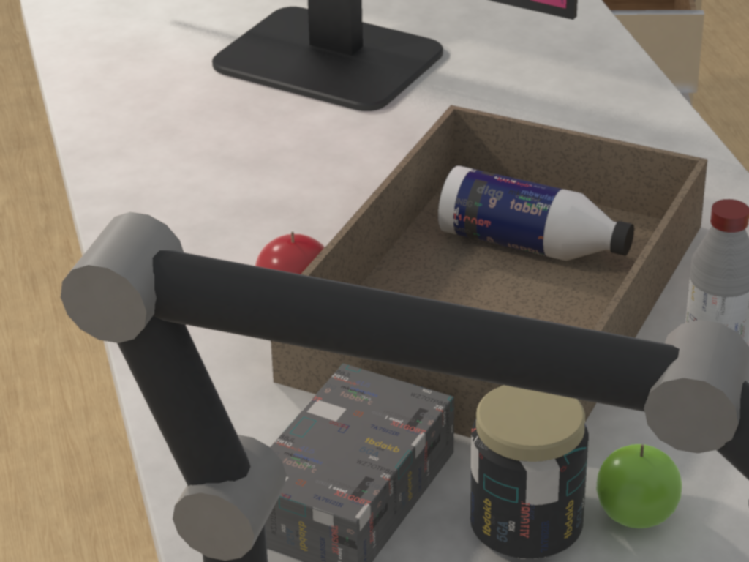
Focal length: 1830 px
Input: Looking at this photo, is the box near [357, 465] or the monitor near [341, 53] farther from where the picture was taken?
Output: monitor
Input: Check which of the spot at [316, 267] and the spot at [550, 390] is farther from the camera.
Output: spot at [316, 267]
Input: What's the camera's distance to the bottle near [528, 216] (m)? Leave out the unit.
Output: 1.67
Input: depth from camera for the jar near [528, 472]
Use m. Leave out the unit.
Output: 1.32
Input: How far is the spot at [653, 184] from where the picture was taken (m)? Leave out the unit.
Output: 1.73
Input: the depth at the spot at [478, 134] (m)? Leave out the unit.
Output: 1.79
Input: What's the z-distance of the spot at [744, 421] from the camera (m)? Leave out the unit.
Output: 1.12
